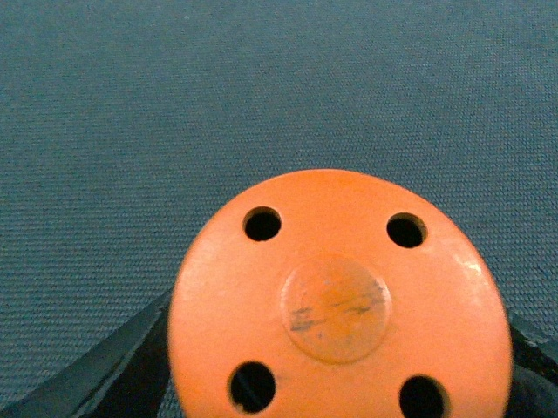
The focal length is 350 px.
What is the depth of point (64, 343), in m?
0.12
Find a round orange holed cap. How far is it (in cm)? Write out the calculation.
Location: (332, 296)
Edges: (173, 293), (499, 293)
Apparent size = 499 - 173 = 326 px
Physical size ≈ 6.2 cm
Distance = focal length * physical size / apparent size = 350 * 6.2 / 326 = 6.7 cm
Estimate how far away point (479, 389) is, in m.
0.06
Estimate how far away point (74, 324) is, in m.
0.13
